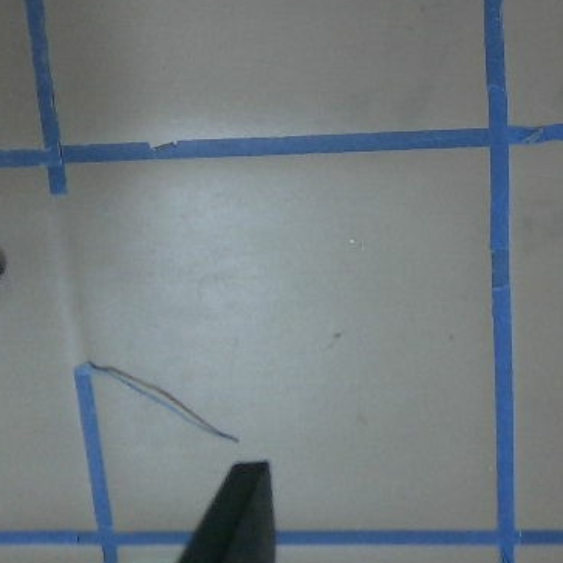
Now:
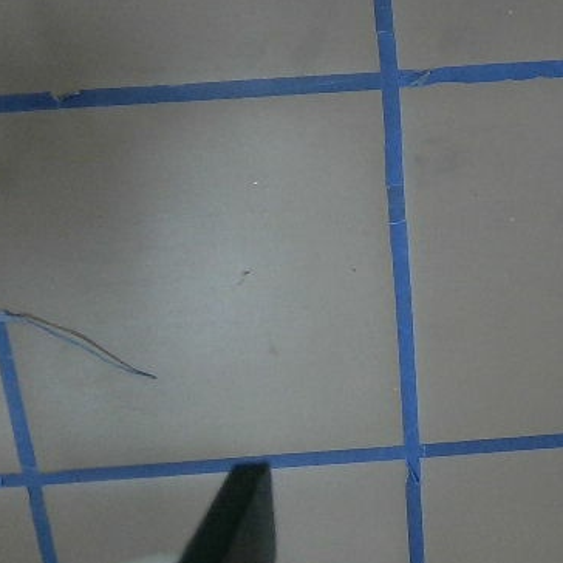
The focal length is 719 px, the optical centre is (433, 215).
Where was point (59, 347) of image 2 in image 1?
[142, 403]
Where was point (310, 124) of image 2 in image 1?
[412, 181]
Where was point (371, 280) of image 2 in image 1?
[470, 350]
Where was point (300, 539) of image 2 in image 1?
out of view
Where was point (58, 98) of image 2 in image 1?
[154, 148]
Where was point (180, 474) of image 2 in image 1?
hidden
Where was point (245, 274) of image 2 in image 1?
[336, 337]
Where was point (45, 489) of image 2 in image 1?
[120, 550]
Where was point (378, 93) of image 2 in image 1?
[486, 150]
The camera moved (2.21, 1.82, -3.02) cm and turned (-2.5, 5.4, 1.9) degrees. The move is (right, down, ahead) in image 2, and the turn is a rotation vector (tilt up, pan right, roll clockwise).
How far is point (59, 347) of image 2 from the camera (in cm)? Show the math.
Same point in image 1: (142, 403)
Lens distortion: small
With the camera's turn undone = (142, 403) rotated by (2.5, -5.4, -1.9) degrees = (70, 388)
Parallax in y = 388 - 347 = 41 px
Pixels from centre = 388 - 215 = 173 px
Depth = (focal length * move down - pixels from centre * move ahead) / parallax = (719 * 1.82 - 173 * (-3.02)) / 41 = (1308.58 - (-522.46)) / 41 = 1831.04 / 41 = 44.7 cm
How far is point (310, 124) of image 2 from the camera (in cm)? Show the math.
Same point in image 1: (412, 181)
Lens distortion: small
With the camera's turn undone = (412, 181) rotated by (2.5, -5.4, -1.9) degrees = (342, 151)
Parallax in x = 342 - 310 = 32 px
Pixels from centre = 342 - 433 = -91 px
Depth = (focal length * move right - pixels from centre * move ahead) / parallax = (719 * 2.21 - (-91) * (-3.02)) / 32 = (1588.99 - 274.82) / 32 = 1314.17 / 32 = 41.1 cm
